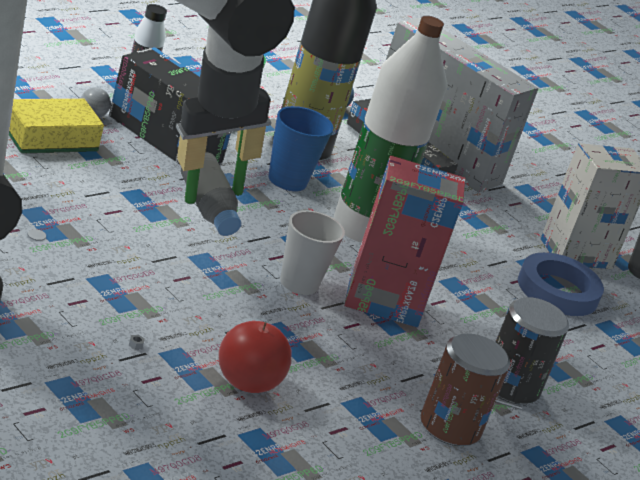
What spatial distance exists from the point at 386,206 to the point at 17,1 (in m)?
0.55

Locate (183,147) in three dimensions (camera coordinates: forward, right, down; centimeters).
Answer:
(192.7, -15.5, -10.5)

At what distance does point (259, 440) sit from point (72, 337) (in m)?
0.25

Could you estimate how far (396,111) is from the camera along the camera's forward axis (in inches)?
84.17

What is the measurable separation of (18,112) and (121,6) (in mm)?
500

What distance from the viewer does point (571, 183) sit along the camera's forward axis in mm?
2306

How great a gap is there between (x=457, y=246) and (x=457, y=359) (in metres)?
0.45

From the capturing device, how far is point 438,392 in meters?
1.89

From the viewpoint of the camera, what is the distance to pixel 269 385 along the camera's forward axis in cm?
186.7

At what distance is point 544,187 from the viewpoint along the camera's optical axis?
251.5 centimetres

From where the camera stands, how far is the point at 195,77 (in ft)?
7.54

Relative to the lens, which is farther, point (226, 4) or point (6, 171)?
point (6, 171)

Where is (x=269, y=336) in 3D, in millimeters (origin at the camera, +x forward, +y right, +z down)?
(1864, -56, 106)

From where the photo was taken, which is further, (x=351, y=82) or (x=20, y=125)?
(x=351, y=82)

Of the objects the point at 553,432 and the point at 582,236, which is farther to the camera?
the point at 582,236

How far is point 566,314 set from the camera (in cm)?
222.0

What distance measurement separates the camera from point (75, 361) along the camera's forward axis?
1.86 meters
